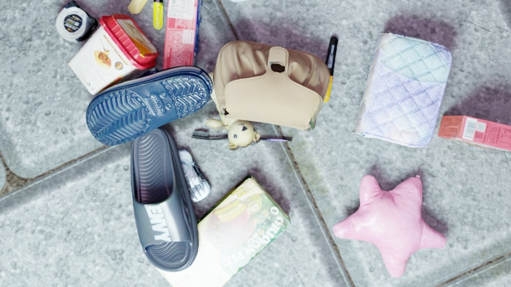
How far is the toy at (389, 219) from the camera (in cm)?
106.7
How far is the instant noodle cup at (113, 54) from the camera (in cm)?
106.7
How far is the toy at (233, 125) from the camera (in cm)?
107.9
